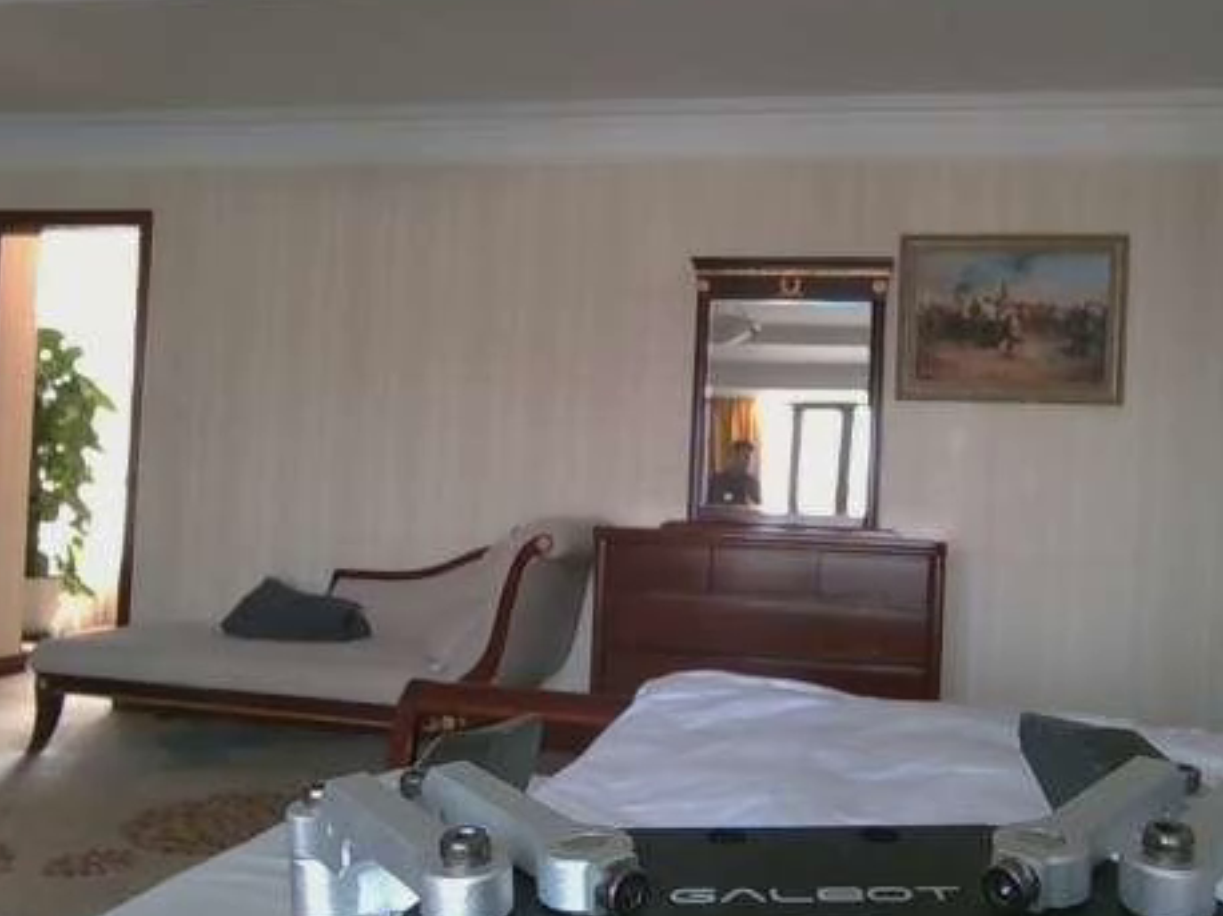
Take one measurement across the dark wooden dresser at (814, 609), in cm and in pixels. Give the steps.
Real span ≈ 108.4 cm
Endpoints: (597, 608), (941, 611)
Apparent span = sqrt((941 - 597)^2 + (611 - 608)^2) = 344 px
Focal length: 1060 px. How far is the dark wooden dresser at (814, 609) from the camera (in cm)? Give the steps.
Depth = focal length * real span / apparent span = 1060 * 108.4 / 344 = 334.0 cm
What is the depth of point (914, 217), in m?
3.68
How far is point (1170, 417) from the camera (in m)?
3.52
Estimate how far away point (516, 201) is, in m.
3.92
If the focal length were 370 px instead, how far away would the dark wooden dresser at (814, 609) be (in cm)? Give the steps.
Depth = focal length * real span / apparent span = 370 * 108.4 / 344 = 116.6 cm
